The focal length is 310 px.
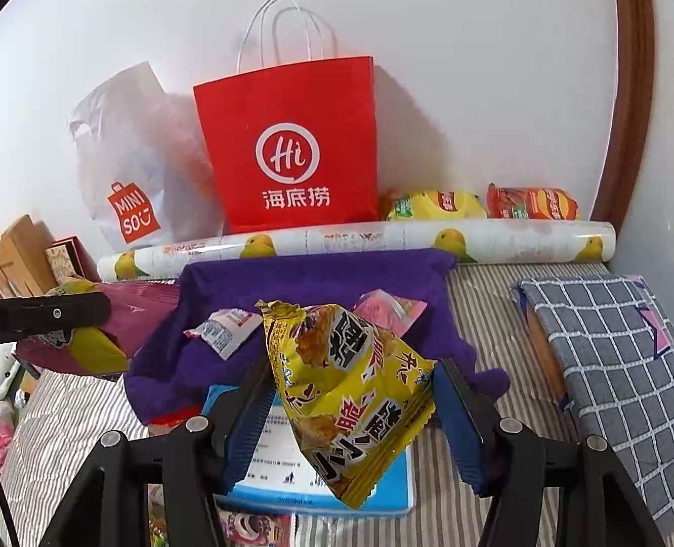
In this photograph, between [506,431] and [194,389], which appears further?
[194,389]

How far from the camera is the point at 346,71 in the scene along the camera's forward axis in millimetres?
306

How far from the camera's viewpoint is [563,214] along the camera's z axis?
416mm

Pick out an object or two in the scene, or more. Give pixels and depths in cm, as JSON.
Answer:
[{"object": "purple towel", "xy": [318, 278], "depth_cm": 39.6}, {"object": "red Haidilao paper bag", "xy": [293, 152], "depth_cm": 37.2}, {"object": "yellow snack bag", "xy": [348, 390], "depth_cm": 9.7}]

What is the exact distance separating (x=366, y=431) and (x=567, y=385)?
0.232 m

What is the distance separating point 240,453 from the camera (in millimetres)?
74

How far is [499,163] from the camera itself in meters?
0.463

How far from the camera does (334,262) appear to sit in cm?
39.3

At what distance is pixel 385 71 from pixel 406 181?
0.629 ft

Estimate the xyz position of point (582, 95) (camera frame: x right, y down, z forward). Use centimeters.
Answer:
(42.2, -32.0, 34.8)

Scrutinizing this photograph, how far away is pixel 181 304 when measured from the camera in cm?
35.4

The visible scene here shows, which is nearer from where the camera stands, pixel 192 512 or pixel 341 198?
pixel 192 512

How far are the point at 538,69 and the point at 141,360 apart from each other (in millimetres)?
685

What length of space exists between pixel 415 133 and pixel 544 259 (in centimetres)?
27.9

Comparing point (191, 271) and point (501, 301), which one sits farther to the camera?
point (191, 271)

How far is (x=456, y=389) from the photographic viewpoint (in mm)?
89

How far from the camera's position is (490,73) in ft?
1.209

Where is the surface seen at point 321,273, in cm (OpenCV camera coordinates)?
(-2.0, 0.0, 39.6)
